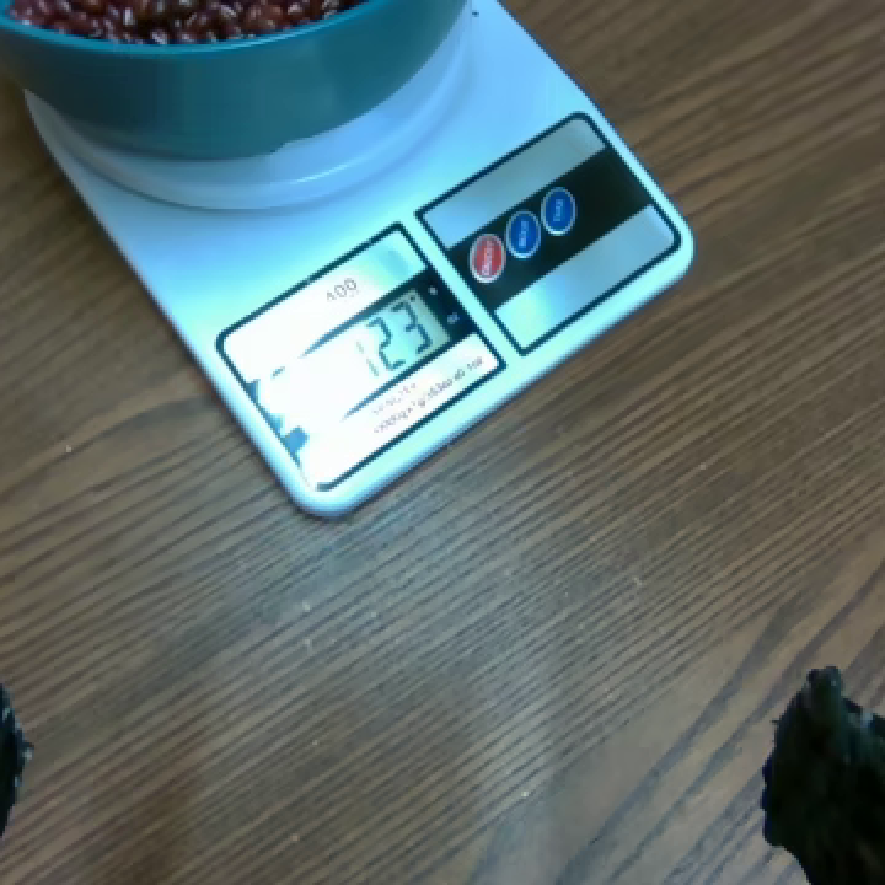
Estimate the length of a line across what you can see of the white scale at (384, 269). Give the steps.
Physical size ≈ 15.1 cm
Edge pixels: (170, 319), (547, 56)
Size in pixels = √((547 - 170)² + (319 - 56)²) = 460 px
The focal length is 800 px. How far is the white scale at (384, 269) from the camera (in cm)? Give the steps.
Depth = focal length · physical size / size in pixels = 800 · 15.1 / 460 = 26.3 cm
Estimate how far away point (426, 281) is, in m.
0.243
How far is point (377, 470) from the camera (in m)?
0.230
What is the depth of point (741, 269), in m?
0.270
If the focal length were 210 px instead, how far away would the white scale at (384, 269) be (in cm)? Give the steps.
Depth = focal length · physical size / size in pixels = 210 · 15.1 / 460 = 6.9 cm
